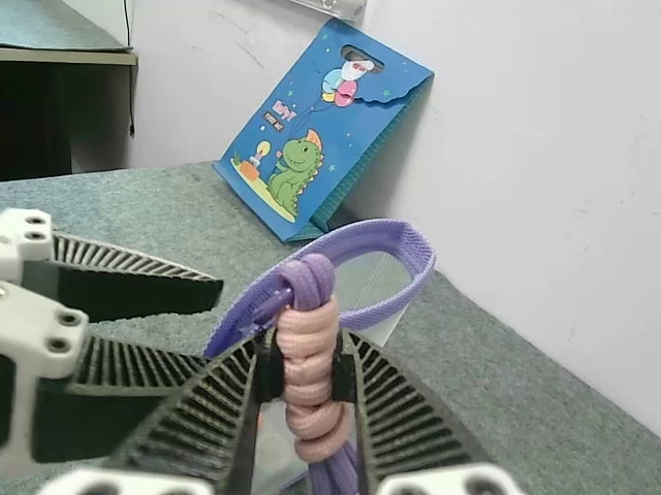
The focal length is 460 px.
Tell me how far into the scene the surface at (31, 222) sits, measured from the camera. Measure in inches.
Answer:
Its depth is about 6.3 in.
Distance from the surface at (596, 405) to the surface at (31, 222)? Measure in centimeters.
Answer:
That's roughly 48.6 cm.
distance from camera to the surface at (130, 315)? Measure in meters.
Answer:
0.167 m or so.
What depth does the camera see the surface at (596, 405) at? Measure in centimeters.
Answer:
Around 45.2 cm.
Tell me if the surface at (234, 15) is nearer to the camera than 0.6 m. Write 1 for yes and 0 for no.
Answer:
0
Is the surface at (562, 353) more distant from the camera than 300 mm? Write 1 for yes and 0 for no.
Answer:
1
